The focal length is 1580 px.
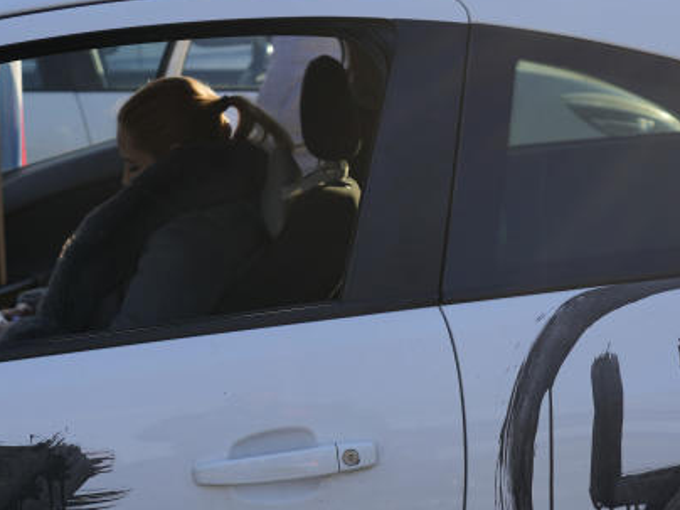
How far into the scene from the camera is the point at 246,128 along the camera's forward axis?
3298 millimetres

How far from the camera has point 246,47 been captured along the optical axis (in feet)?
21.3

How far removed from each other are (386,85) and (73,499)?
73 cm

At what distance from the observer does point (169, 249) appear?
113 inches

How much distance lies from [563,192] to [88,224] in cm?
120

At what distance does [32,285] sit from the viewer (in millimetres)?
4229

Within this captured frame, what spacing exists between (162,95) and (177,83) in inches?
1.8

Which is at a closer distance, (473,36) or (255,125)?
(473,36)

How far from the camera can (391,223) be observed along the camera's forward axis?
2197mm

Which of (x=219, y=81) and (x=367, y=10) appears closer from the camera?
(x=367, y=10)

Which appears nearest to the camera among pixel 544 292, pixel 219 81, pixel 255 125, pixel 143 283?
pixel 544 292

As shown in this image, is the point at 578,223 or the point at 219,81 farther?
the point at 219,81

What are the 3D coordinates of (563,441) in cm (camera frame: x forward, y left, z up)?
(210, -30, -25)

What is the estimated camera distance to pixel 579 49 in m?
2.26

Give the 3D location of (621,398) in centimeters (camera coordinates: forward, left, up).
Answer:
(211, -38, -19)

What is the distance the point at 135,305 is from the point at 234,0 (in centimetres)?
70

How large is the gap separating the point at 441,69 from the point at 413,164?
144 mm

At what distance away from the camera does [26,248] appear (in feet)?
16.7

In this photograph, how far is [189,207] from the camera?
3001mm

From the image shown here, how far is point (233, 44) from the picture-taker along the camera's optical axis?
6389 millimetres

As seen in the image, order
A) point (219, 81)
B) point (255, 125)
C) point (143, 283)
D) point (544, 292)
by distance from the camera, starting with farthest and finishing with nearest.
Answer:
1. point (219, 81)
2. point (255, 125)
3. point (143, 283)
4. point (544, 292)

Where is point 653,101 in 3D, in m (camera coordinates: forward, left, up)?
(2.27, -0.45, 0.22)

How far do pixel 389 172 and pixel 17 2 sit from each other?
1.94 ft
